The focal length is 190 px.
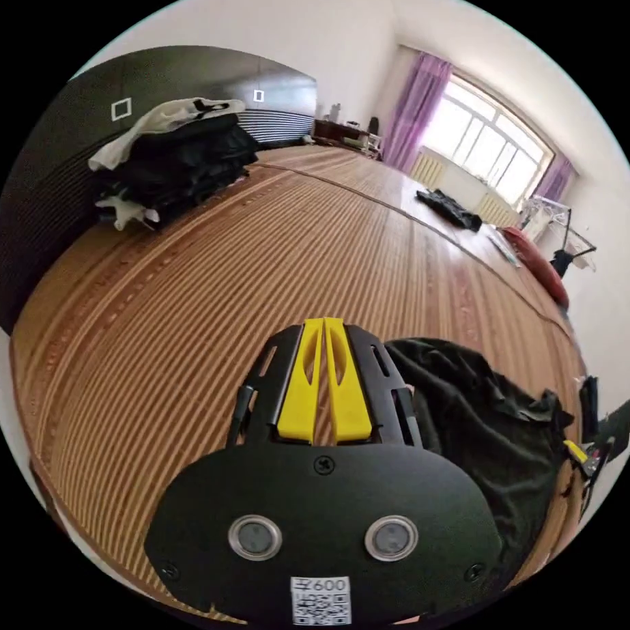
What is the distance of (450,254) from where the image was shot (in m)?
0.540

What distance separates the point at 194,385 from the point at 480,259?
987mm

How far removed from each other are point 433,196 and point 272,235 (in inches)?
44.23

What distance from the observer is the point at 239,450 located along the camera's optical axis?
0.049 metres

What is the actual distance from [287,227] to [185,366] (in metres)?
0.362

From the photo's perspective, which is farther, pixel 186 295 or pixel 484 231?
pixel 484 231

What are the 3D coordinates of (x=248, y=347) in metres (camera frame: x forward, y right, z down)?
(0.257, -0.092, 0.044)

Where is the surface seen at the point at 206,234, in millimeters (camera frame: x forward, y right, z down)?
(374, -244, -181)

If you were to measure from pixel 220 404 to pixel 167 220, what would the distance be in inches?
17.73

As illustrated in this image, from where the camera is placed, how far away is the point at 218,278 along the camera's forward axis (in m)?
0.314

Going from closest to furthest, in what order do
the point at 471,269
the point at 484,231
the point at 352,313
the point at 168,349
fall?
the point at 168,349 < the point at 352,313 < the point at 471,269 < the point at 484,231

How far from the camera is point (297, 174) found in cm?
66.1

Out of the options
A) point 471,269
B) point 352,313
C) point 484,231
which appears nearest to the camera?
point 352,313

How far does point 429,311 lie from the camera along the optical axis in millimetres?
366

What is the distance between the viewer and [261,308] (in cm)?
29.5

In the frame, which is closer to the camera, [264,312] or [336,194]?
[264,312]

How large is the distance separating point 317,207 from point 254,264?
0.301 meters

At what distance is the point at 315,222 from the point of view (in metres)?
0.463

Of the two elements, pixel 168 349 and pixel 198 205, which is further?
pixel 198 205

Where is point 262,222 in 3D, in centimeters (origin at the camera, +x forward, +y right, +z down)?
(42.5, -12.7, -22.3)

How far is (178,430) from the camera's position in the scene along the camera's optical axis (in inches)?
6.92

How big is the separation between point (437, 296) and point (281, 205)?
472mm

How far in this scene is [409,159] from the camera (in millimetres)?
3039
